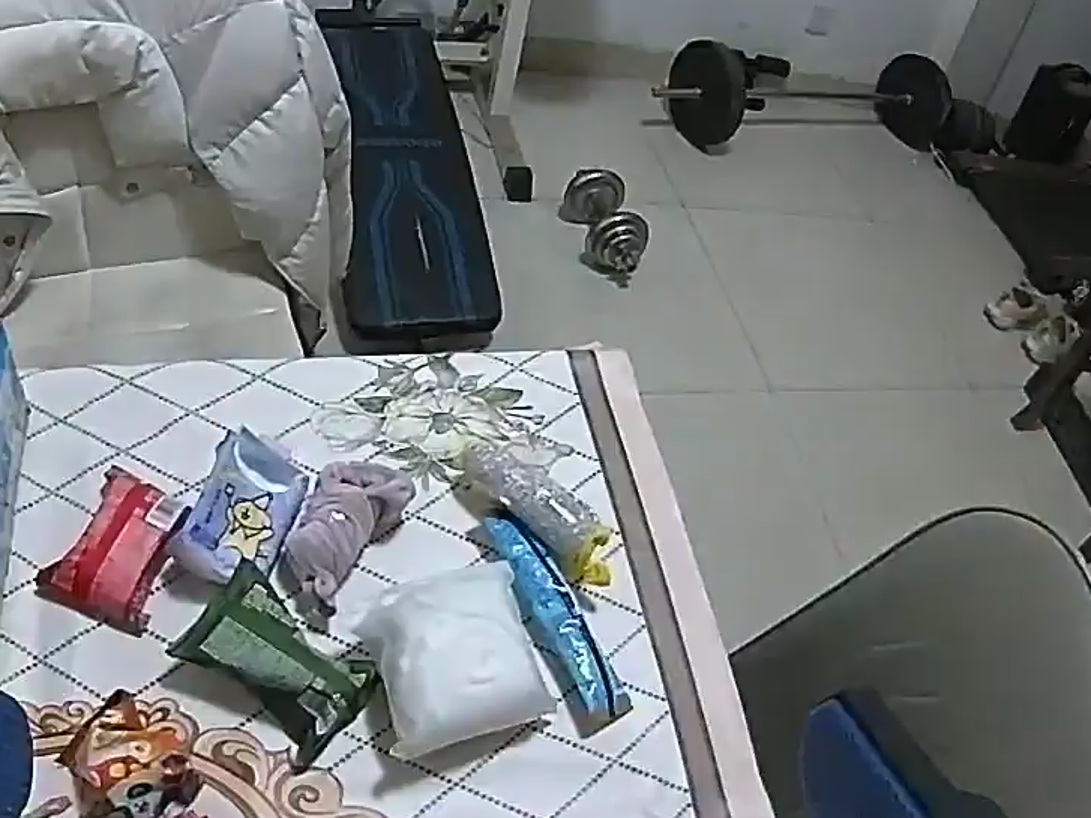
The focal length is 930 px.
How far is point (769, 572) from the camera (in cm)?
149.9
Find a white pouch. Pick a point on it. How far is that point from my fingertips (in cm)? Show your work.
Where the fingertips would meet: at (421, 683), depth ≈ 12.9 cm
White pouch: at (461, 671), depth ≈ 53.1 cm
Ahead = object depth − fingertip depth = 53.1 − 12.9 = 40.2 cm
Right of the fingertips ≈ 2.7 cm
Down from the fingertips ≈ 10.6 cm
Straight-line distance = √(ahead² + right² + down²) = √(40.2² + 2.7² + 10.6²) = 41.7 cm
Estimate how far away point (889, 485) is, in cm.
164.8
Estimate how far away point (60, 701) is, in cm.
54.3
